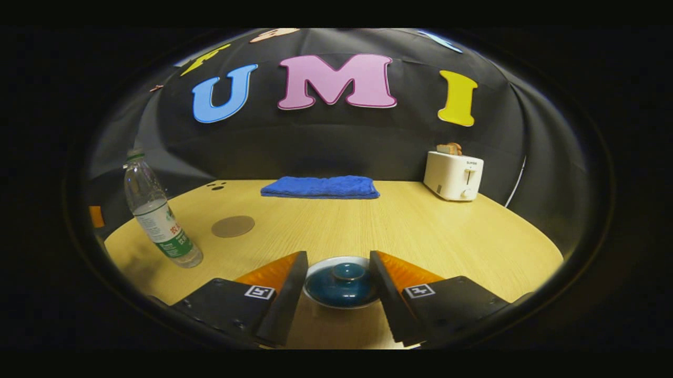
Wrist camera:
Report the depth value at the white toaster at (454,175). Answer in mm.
approximately 365 millimeters
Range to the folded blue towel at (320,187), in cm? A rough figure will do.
approximately 48 centimeters
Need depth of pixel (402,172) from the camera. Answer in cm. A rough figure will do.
approximately 57 centimeters
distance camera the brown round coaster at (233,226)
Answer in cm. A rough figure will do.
approximately 29 centimeters
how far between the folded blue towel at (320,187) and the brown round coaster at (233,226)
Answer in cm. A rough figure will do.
approximately 29 centimeters
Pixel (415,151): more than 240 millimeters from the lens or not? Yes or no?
yes
